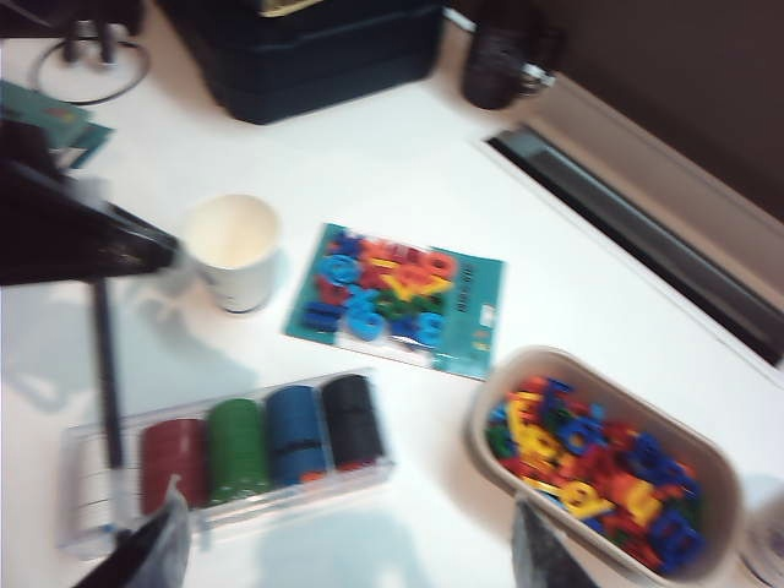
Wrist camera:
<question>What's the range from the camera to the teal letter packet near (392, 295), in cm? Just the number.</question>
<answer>48.4</answer>
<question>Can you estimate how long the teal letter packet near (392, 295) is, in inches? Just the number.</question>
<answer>6.9</answer>
